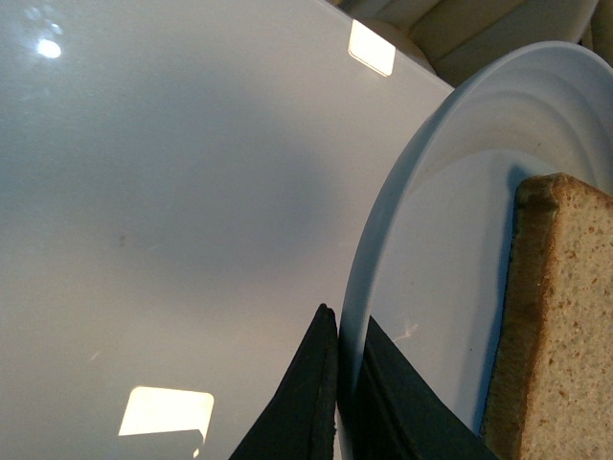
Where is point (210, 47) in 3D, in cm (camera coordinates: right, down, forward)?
(-9.5, -18.7, 37.7)

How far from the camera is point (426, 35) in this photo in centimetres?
94.6

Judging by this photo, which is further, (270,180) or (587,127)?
(270,180)

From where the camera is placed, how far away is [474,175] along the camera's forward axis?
13.8 centimetres

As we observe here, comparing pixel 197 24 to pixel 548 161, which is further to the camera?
pixel 197 24

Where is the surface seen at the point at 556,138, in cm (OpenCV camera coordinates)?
(10.4, -4.0, 15.7)

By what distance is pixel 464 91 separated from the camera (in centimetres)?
9.6

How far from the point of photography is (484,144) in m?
0.139

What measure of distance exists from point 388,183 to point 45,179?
289 mm

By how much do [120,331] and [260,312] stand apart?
0.393 ft

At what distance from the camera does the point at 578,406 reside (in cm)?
14.1

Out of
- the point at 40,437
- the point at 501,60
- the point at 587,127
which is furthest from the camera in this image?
the point at 40,437

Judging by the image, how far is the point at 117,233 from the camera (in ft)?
0.997

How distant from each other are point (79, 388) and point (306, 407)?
0.907ft

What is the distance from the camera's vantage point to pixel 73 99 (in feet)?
0.995

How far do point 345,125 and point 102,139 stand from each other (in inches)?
10.37

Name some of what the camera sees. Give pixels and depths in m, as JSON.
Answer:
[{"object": "bread", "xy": [556, 327], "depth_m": 0.135}, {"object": "plate", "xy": [421, 220], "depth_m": 0.123}]

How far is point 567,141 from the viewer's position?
0.160 m
